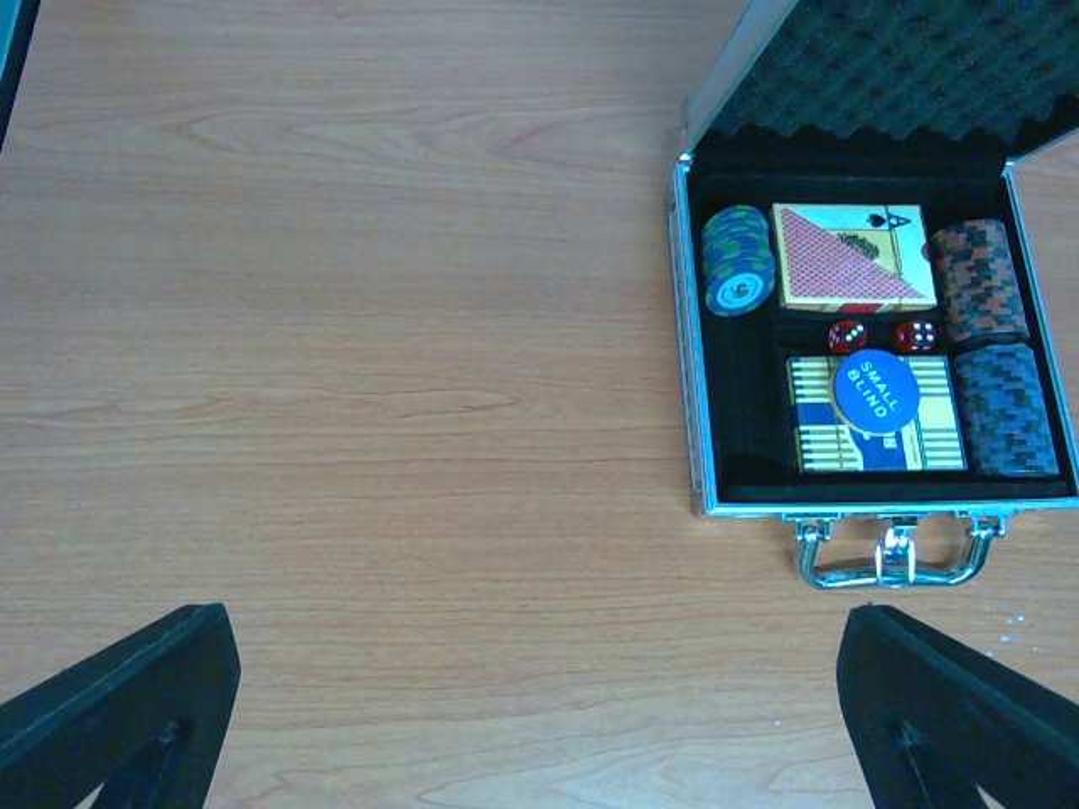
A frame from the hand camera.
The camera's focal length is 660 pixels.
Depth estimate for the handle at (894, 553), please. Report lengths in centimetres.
About 34.8 centimetres
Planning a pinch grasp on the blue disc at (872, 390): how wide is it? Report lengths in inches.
About 1.9 inches
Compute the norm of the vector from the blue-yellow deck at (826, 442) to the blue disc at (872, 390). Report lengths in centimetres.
About 3.8 centimetres
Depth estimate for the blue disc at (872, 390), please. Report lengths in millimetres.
About 354 millimetres
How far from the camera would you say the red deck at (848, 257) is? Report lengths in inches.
About 15.1 inches
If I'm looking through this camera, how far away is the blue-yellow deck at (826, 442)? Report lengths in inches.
About 13.9 inches
